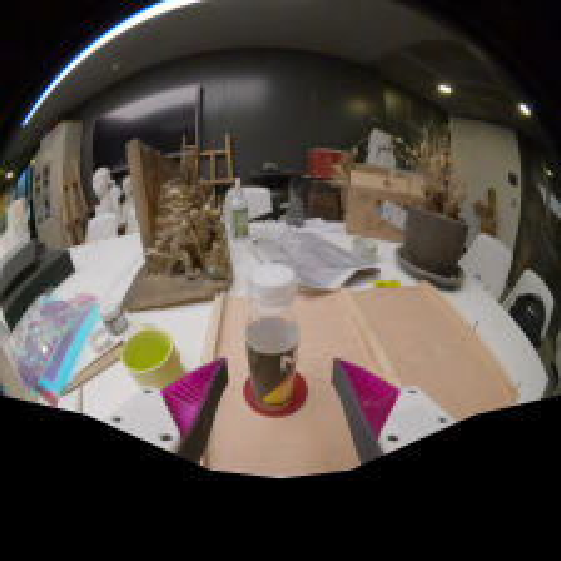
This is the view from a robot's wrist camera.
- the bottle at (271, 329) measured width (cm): 5
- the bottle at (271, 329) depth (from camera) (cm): 18
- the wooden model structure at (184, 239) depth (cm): 45
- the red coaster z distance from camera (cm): 28
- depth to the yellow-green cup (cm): 26
